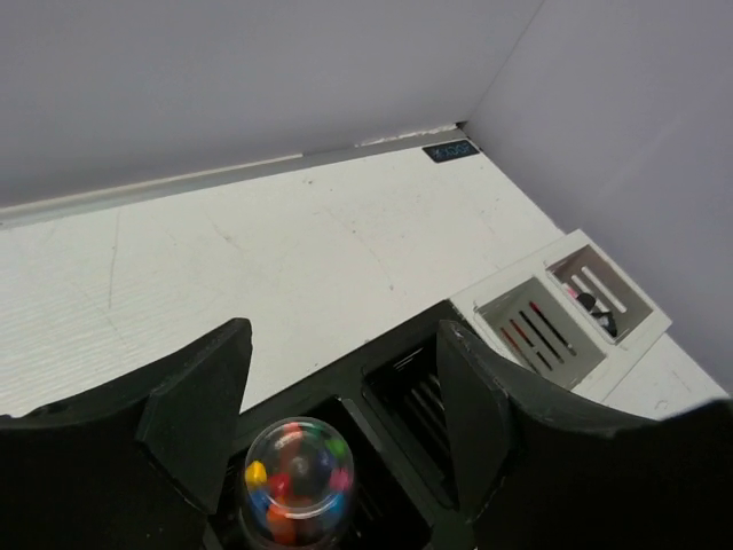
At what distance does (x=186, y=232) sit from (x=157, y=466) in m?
0.355

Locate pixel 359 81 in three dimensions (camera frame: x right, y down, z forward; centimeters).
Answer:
(0.1, -22.8, 51.7)

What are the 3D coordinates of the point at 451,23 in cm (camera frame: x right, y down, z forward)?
(11.3, -30.7, 53.5)

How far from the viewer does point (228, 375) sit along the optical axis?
0.125m

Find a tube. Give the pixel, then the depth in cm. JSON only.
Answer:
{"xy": [300, 480], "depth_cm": 16.5}

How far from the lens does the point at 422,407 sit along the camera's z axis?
31.1 cm

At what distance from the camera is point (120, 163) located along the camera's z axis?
0.407 meters

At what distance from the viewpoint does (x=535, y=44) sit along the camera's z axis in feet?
2.098

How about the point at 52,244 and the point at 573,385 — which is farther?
the point at 52,244

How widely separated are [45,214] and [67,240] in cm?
3.3

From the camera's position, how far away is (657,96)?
1.816 feet

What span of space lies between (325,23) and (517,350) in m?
0.346

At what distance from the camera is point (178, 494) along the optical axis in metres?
0.091

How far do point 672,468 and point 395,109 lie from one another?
2.030 ft

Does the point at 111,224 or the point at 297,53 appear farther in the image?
the point at 297,53

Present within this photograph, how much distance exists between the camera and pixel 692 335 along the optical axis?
0.607 meters

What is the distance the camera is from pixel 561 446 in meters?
0.056

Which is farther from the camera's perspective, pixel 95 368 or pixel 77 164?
pixel 77 164
